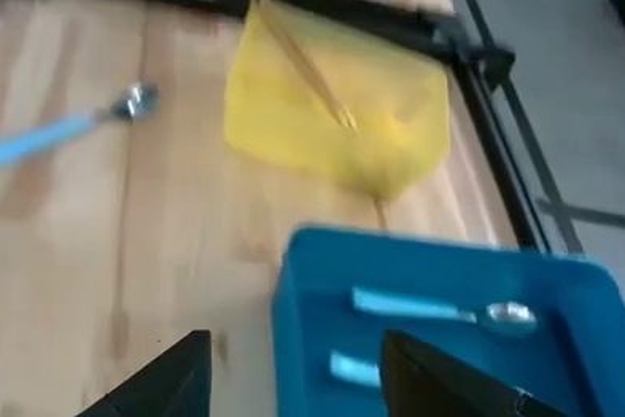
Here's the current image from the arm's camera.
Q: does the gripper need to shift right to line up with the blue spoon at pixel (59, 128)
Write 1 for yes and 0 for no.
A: 0
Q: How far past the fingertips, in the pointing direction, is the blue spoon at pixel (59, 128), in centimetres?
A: Still 31.9 centimetres.
